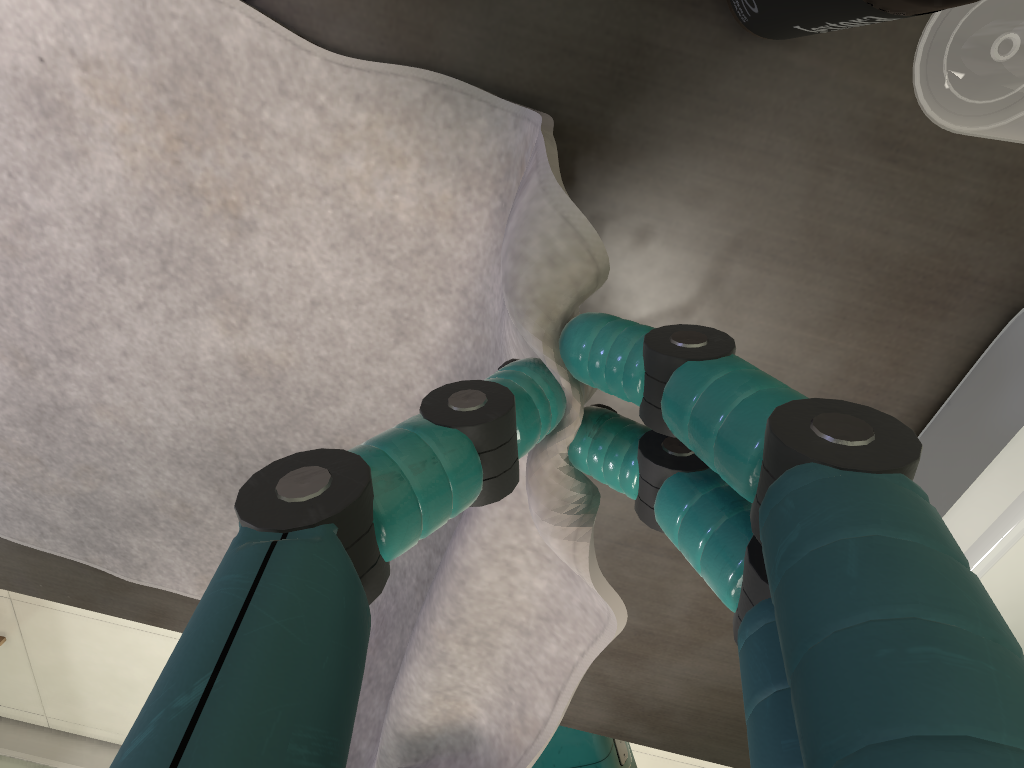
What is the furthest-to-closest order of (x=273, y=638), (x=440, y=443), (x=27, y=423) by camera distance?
1. (x=27, y=423)
2. (x=440, y=443)
3. (x=273, y=638)

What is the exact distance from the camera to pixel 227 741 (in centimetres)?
5.1

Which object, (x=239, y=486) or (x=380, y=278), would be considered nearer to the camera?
(x=380, y=278)

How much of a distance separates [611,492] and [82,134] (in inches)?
10.29

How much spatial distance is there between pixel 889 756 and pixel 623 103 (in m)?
0.194

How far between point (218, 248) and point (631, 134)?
0.546 feet

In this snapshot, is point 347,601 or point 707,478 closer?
point 347,601

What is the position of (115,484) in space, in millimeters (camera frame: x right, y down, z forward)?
(-209, 53, 297)

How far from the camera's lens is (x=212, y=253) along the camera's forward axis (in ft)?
0.753

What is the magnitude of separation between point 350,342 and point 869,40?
213mm

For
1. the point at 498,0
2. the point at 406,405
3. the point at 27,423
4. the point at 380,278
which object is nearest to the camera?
the point at 498,0

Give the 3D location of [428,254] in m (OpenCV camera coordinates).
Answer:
(-0.033, -0.051, 0.221)

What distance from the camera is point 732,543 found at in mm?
91

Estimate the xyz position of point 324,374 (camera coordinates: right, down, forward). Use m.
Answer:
(-0.084, -0.004, 0.252)

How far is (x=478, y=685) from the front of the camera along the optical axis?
7.79 inches

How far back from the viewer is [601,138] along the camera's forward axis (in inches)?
7.74

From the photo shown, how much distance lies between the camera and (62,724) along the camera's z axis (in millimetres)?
1905

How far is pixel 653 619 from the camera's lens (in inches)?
12.13

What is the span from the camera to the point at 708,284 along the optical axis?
21.7 centimetres

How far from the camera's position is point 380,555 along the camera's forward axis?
90 millimetres

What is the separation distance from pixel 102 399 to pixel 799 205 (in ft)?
1.035

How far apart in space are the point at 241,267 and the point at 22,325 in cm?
11.5

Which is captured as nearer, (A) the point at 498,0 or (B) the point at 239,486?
(A) the point at 498,0
